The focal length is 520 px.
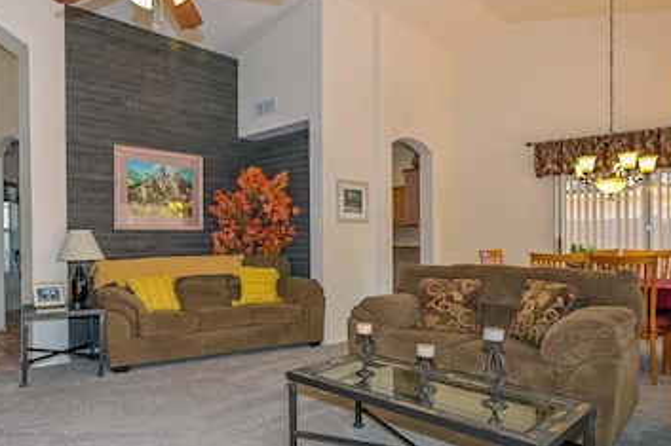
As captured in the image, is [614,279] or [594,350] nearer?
[594,350]

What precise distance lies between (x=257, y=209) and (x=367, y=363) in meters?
3.39

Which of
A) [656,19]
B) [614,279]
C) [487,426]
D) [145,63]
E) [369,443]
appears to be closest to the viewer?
[487,426]

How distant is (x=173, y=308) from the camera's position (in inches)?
184

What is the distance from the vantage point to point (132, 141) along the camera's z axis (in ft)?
17.7

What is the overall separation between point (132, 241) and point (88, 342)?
1182 mm

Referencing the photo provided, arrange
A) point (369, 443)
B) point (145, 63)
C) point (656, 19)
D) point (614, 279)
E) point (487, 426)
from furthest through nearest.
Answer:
point (656, 19), point (145, 63), point (614, 279), point (369, 443), point (487, 426)

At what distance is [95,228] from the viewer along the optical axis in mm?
5038

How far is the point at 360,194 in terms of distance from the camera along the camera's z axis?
6020 millimetres

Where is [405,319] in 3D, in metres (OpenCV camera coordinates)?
(0.48, 0.72, 3.89)

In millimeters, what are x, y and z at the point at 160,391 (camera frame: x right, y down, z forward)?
(-1302, 1248, 3621)

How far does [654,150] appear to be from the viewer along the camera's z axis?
651 cm

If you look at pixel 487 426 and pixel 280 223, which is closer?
pixel 487 426

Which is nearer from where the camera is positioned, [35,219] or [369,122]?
[35,219]

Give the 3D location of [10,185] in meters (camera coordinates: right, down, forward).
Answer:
(-4.96, -0.58, 7.27)

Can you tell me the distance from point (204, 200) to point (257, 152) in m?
1.02

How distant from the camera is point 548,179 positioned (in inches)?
288

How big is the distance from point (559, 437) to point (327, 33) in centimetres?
475

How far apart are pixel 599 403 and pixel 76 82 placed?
4.98 meters

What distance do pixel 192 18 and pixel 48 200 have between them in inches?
94.7

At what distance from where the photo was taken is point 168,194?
571 centimetres

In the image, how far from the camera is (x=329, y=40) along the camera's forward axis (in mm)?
5686

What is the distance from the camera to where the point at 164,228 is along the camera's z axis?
5.66 metres
